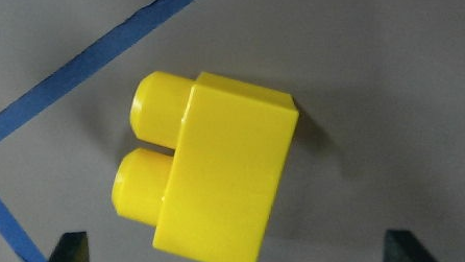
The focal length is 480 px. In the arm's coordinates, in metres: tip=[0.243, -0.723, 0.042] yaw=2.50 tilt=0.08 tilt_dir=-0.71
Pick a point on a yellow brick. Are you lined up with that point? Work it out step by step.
Yellow brick: at (214, 171)
Where the gripper would land: (238, 226)
Error right in the image ≈ -0.008 m
Error up in the image ≈ 0.019 m
Image right, in the arm's axes = (cos(yaw), sin(yaw)) = (cos(2.50), sin(2.50)) = (-0.801, 0.598)
Image up, in the arm's axes = (-sin(yaw), cos(yaw)) = (-0.598, -0.801)
Move = error right × image right + error up × image up = -0.008 × (-0.801, 0.598) + 0.019 × (-0.598, -0.801) = (-0.005, -0.020) m
New position = tip + move = (0.243, -0.723) + (-0.005, -0.020) = (0.238, -0.743) m
Length of the move = √((-0.005)² + (-0.020)²) = 0.021 m
Lined up (within 0.02 m)? 0.021 ≥ 0.02, so no
